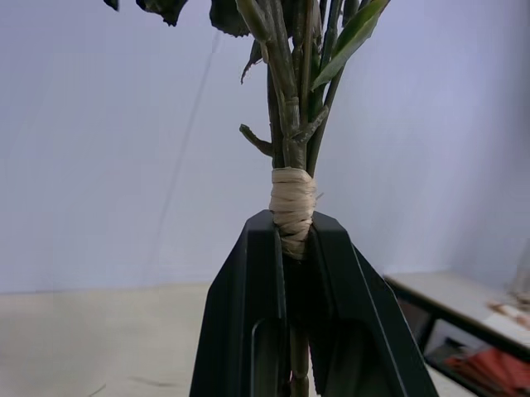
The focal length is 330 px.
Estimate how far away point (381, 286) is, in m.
0.063
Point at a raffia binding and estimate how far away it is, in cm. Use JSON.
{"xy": [293, 198], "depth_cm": 8.0}
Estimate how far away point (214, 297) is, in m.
0.064
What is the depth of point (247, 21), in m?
0.079
